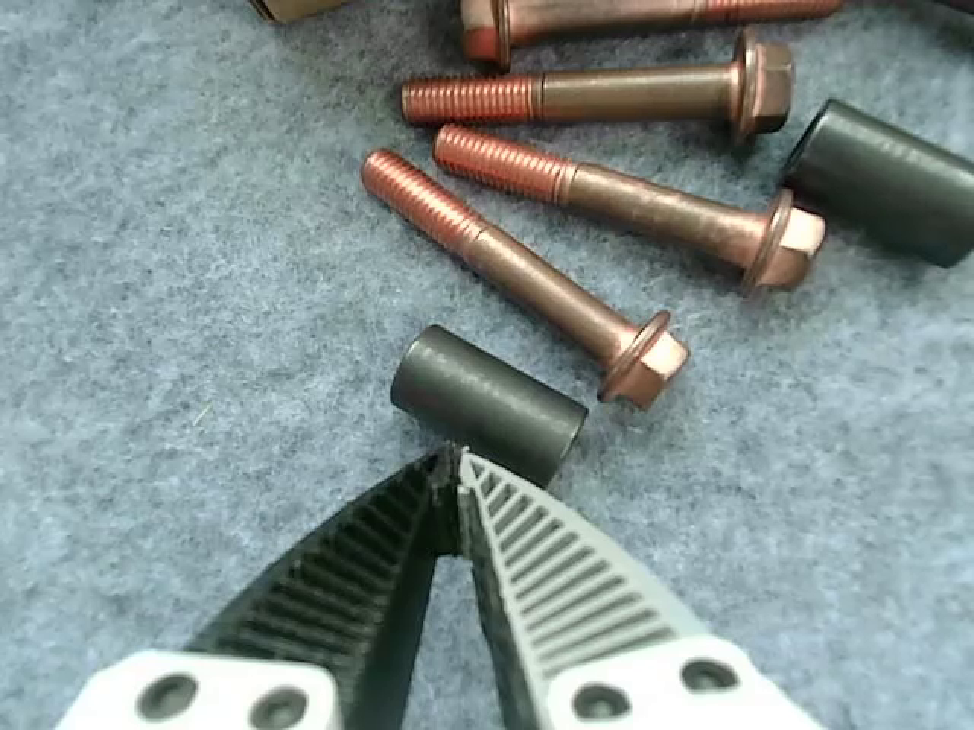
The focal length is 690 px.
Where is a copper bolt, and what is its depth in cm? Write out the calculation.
Pixel: (776, 244)
Edges: (498, 188), (817, 250)
Apparent size = √((817 − 498)² + (250 − 188)²) = 325 px
True size ≈ 6.0 cm
Depth = focal length × true size ÷ apparent size = 690 × 6.0 ÷ 325 = 12.7 cm
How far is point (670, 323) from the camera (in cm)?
13.6
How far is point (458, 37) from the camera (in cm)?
14.6
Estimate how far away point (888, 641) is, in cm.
12.6
